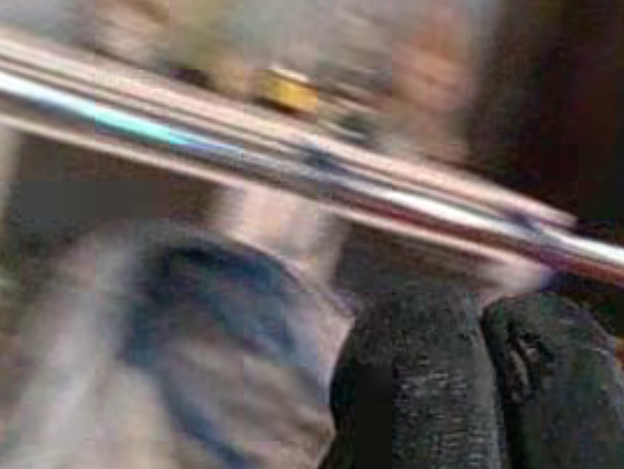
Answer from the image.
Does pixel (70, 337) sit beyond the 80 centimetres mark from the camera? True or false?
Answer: false
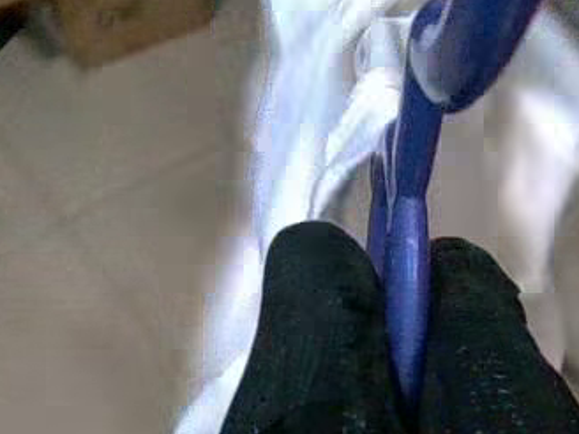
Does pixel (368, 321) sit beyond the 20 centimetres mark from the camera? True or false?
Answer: false
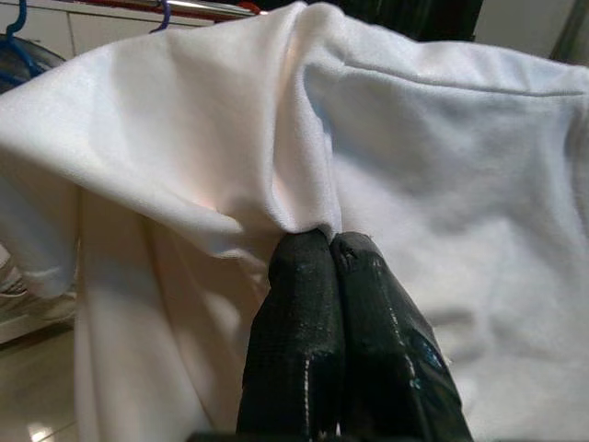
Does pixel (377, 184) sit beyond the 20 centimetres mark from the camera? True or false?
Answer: false
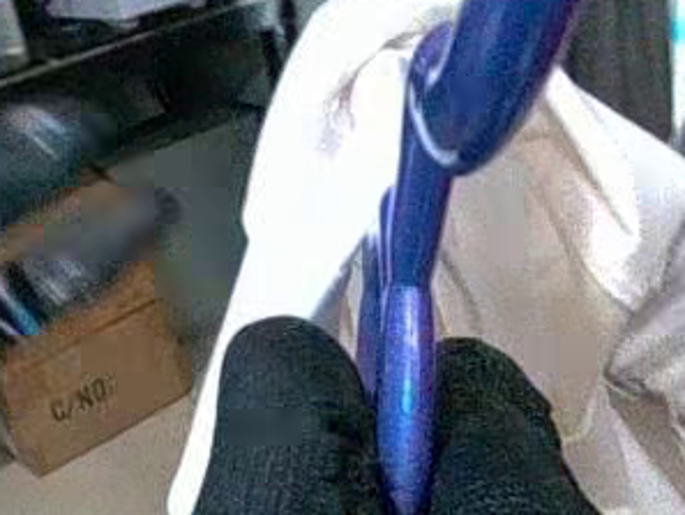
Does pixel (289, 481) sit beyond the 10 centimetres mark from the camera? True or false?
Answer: false
